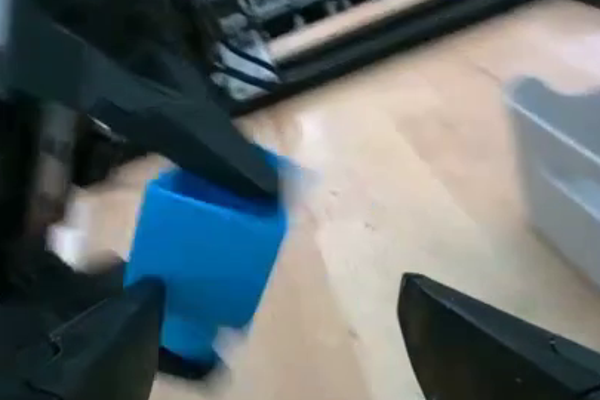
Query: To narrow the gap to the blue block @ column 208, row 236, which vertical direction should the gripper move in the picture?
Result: up
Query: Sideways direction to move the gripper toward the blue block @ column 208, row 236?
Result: left
